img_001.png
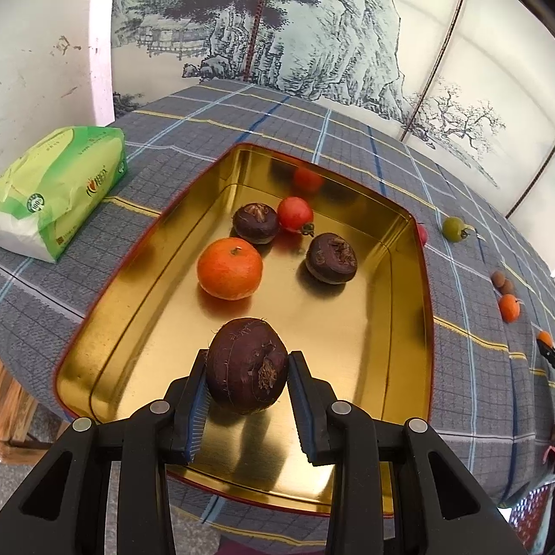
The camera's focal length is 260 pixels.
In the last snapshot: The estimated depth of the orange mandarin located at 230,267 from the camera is 15.1 cm.
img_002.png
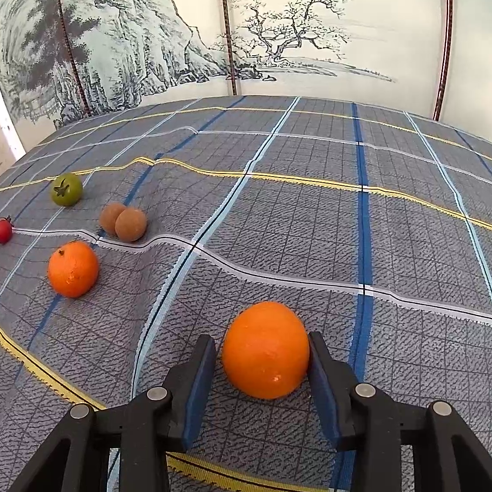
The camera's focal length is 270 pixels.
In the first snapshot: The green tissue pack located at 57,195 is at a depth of 15.0 cm.
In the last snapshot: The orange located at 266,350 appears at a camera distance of 9.7 cm.
